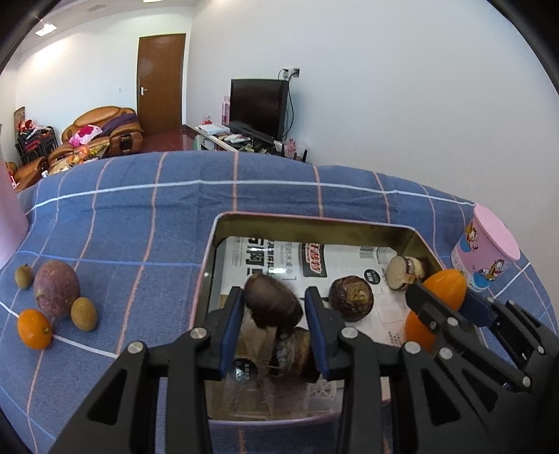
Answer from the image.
Need to know if the spot at pixel (123, 206) is further from the camera than the spot at pixel (311, 139).
=> No.
What depth would a depth sensor at the camera report for the spot at pixel (156, 214) in metres?
=> 0.20
Compute the depth of the spot at pixel (184, 268) in camera coordinates. Answer in metres.
=> 0.18
camera to the spot at pixel (196, 112) longer than camera to the spot at pixel (229, 140)?
=> Yes.
Can you estimate how far the spot at pixel (123, 206) is from the spot at pixel (229, 140) in metres?
=> 1.56
If you measured straight from the spot at pixel (156, 214) to the spot at pixel (196, 112) with a ruler, what would you get in metres?
=> 3.54
The spot at pixel (190, 75) to the spot at pixel (311, 139), how far in metres?
=> 3.08
